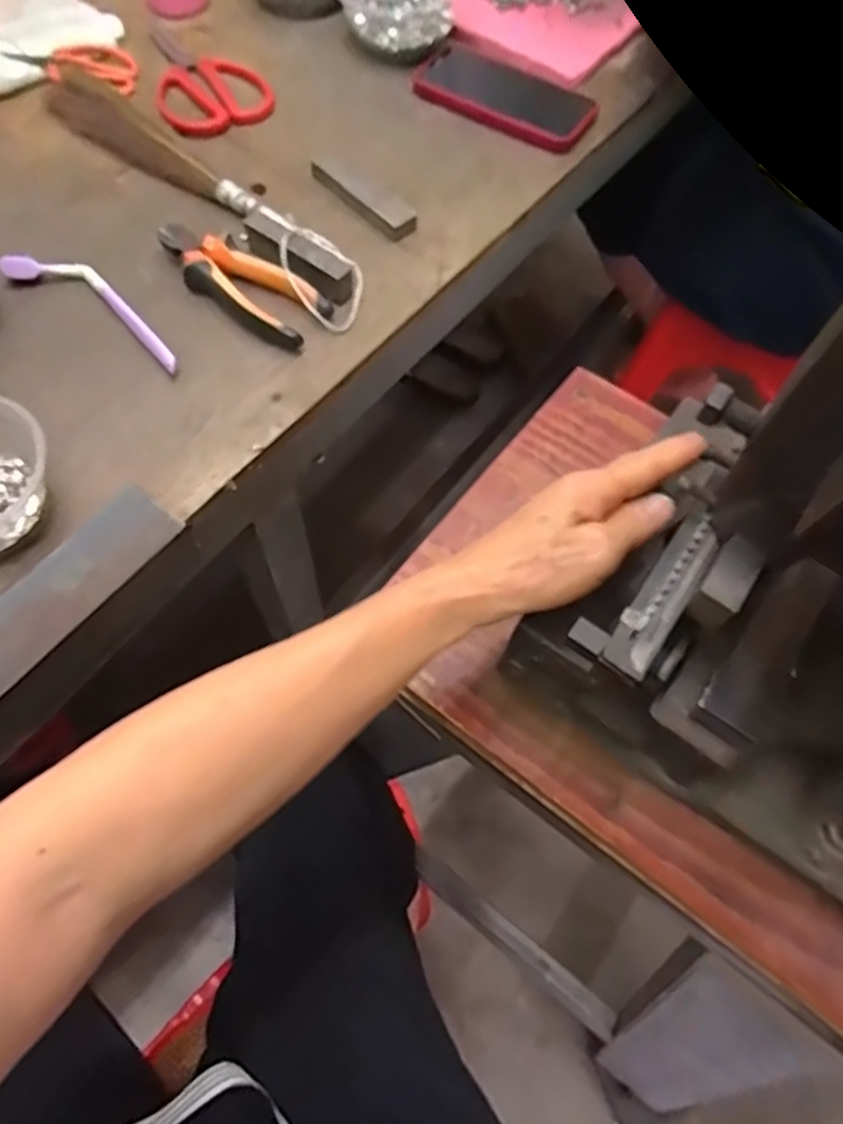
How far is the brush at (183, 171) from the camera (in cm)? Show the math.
Opposite edges: (48, 94), (357, 312)
Real size across the line of sight ≈ 31.4 cm
Apparent size = √((357 - 48)² + (312 - 94)²) = 378 px
Focal length ≈ 690 px
Depth = focal length · real size / apparent size = 690 · 31.4 / 378 = 57.3 cm
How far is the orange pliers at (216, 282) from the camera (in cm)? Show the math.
Opposite edges: (159, 240), (302, 336)
Real size across the line of sight ≈ 13.2 cm
Apparent size = √((302 - 159)² + (336 - 240)²) = 172 px
Depth = focal length · real size / apparent size = 690 · 13.2 / 172 = 53.0 cm
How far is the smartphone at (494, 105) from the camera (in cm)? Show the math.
Opposite edges: (422, 64), (584, 133)
Real size across the line of sight ≈ 16.8 cm
Apparent size = √((584 - 422)² + (133 - 64)²) = 176 px
Depth = focal length · real size / apparent size = 690 · 16.8 / 176 = 65.9 cm
